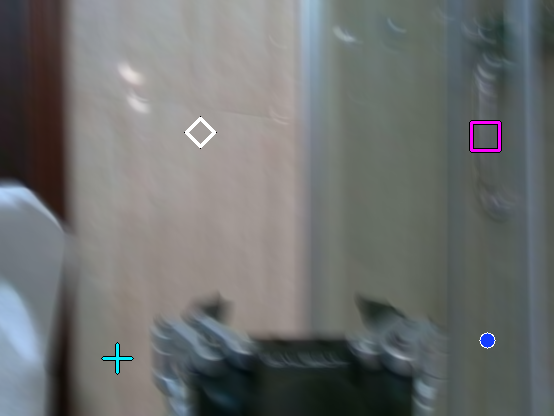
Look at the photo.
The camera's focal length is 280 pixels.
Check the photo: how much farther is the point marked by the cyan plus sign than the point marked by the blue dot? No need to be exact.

Looks like 203mm.

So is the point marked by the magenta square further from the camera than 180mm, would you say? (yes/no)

yes

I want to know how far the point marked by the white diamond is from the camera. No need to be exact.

It's roughly 636mm from the lens.

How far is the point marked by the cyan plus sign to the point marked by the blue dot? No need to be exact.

Estimated: 649mm.

